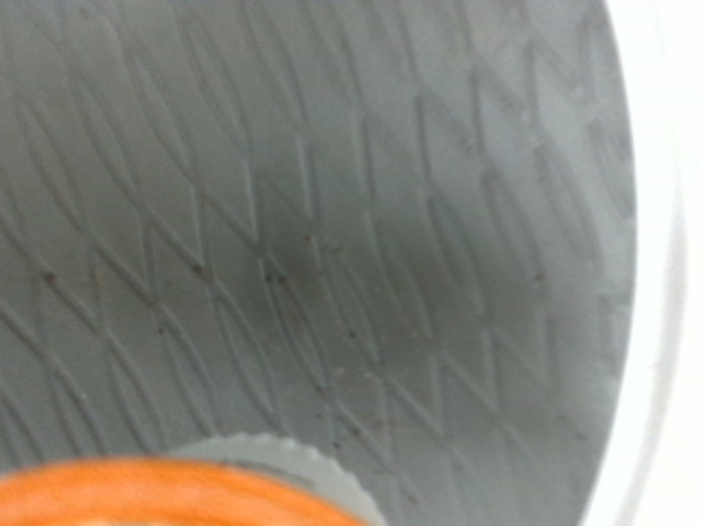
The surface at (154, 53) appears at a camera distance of 11.1 cm.
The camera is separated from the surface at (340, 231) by 11.4 cm.
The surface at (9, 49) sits 11.0 cm from the camera.
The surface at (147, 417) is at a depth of 11.5 cm.
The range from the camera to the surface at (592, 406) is 11.8 cm.
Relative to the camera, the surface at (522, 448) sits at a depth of 11.8 cm.
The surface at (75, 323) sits 11.4 cm from the camera.
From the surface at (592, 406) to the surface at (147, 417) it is 7.7 cm.
